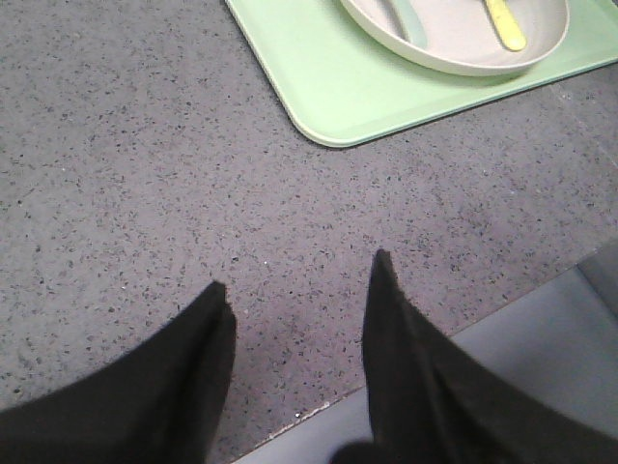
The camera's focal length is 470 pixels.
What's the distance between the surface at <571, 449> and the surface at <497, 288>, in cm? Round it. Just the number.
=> 27
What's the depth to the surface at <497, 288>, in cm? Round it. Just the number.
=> 31
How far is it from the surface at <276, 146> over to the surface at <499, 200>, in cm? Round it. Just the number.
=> 17
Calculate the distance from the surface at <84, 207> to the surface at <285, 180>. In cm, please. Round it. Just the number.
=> 12
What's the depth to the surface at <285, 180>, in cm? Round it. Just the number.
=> 32
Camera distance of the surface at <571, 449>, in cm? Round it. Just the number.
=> 6
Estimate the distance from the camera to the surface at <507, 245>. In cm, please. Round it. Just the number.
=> 33
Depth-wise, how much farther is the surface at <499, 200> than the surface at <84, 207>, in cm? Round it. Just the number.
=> 7
